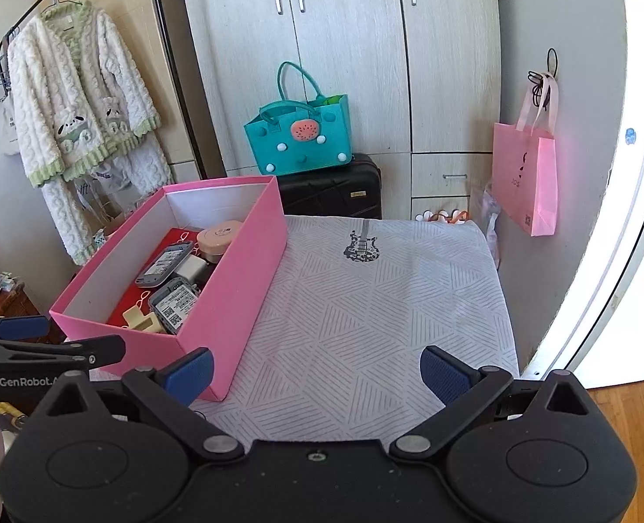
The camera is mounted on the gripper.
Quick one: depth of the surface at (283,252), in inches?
19.2

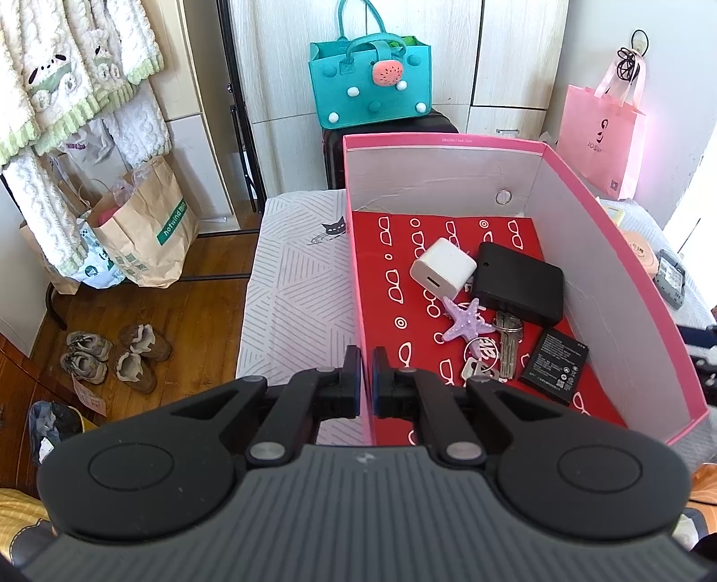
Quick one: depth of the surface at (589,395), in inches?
8.5

